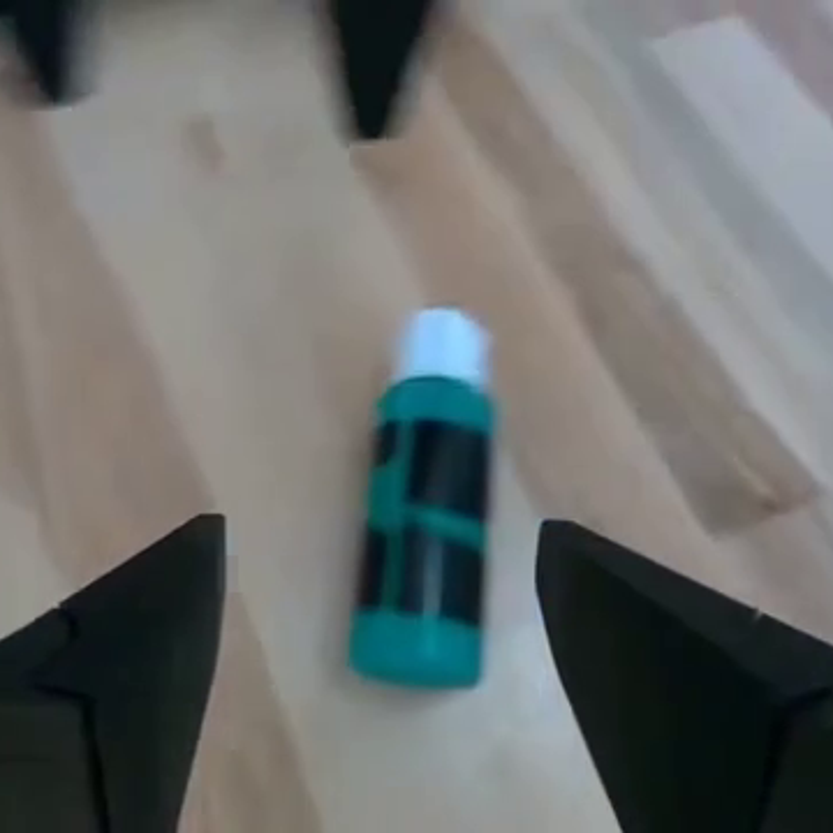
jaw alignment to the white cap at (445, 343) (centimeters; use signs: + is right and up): 3, 0
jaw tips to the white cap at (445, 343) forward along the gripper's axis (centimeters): 11
